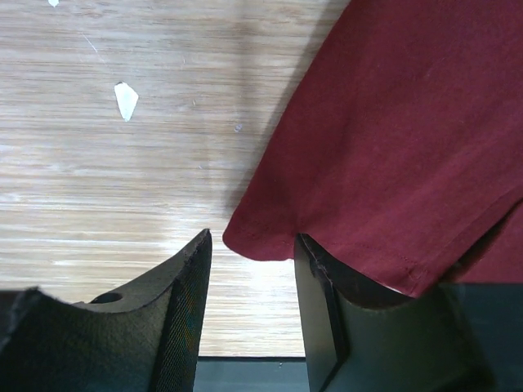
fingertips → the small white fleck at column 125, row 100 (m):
0.081
